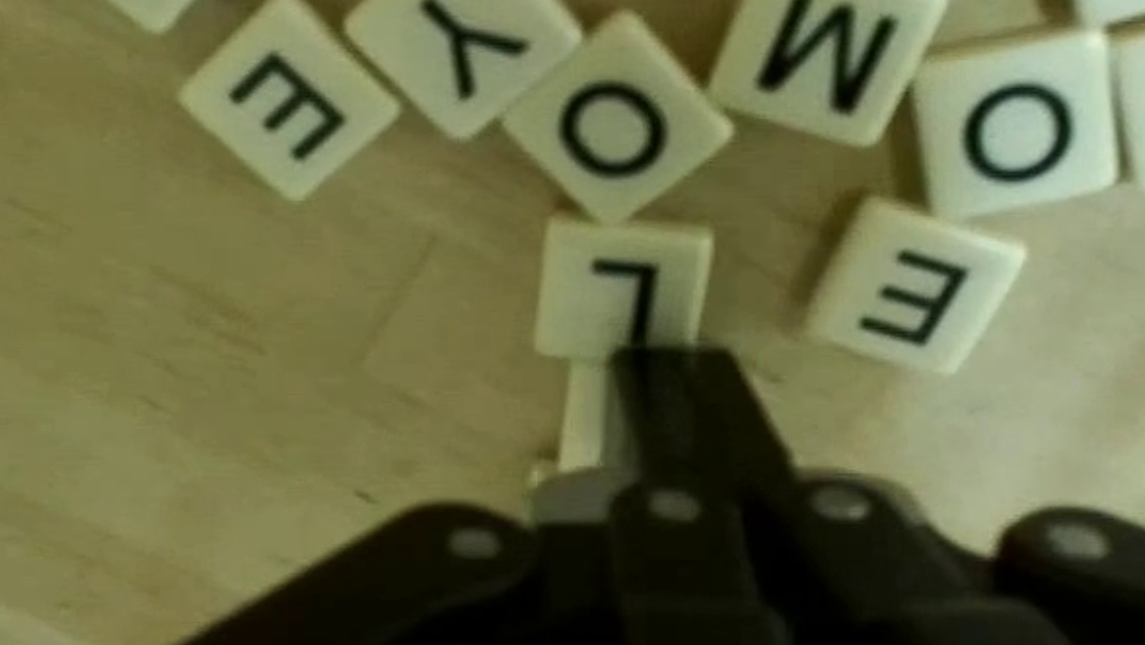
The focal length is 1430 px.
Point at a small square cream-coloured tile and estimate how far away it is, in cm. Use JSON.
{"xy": [920, 271], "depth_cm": 15.9}
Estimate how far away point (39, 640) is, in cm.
22.2
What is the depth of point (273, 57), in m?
0.15
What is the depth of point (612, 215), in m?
0.16
